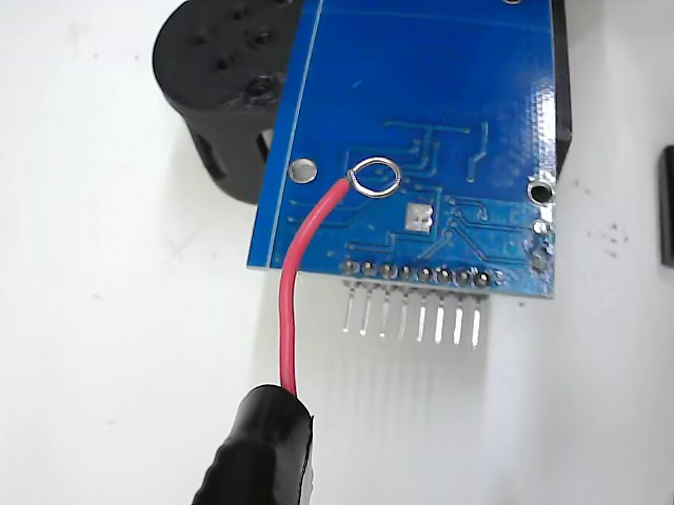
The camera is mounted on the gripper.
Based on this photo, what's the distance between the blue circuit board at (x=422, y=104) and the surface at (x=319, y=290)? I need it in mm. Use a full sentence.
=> The Euclidean distance from the blue circuit board at (x=422, y=104) to the surface at (x=319, y=290) measures 91 mm.
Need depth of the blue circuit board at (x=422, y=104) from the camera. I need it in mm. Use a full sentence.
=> The image puts the blue circuit board at (x=422, y=104) at a depth of 229 mm.
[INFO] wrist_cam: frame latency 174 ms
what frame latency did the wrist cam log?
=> 174 ms
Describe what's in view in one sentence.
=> A wire with a metal loop at its end is held out over a circuit board with a row of pins, with some black objects around it on a white surface.
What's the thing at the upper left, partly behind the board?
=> It's a black rounded plastic part with holes in its top.
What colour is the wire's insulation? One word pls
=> Red
